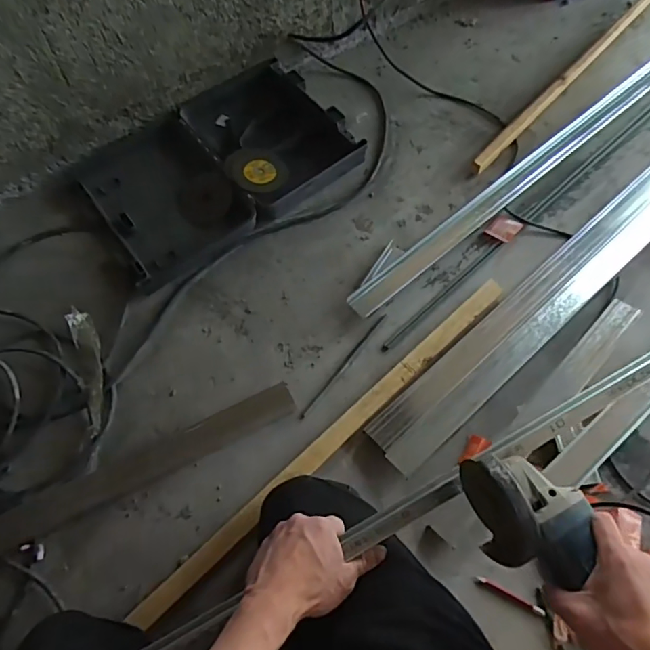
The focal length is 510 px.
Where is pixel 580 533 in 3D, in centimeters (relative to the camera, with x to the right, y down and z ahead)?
(24.0, 19.6, 47.7)

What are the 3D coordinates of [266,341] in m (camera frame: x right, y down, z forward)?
(-0.099, 0.028, 0.859)

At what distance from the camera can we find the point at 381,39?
112.5 centimetres

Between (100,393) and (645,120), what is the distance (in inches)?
45.53

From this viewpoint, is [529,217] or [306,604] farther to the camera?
[529,217]

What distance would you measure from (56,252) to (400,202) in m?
0.644

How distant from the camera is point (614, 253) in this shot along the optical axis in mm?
882

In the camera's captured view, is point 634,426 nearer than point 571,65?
Yes

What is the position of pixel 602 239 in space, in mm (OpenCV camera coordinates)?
(485, -150, 890)

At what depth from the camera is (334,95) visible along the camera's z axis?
1089 millimetres

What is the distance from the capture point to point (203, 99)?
109.1 cm

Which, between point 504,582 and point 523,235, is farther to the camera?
point 523,235

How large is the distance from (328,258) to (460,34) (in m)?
0.651

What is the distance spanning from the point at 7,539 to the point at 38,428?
0.160 meters

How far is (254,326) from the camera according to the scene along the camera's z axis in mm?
873

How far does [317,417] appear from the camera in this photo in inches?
31.33

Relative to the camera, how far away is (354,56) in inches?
44.61

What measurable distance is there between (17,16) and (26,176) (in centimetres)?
29.4

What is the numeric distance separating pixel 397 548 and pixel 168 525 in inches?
13.79

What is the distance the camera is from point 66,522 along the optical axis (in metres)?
0.732

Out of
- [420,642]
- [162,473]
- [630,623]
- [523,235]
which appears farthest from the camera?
[523,235]

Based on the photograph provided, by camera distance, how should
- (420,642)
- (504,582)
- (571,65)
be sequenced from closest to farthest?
(420,642) < (504,582) < (571,65)

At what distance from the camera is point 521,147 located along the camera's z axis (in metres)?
1.016
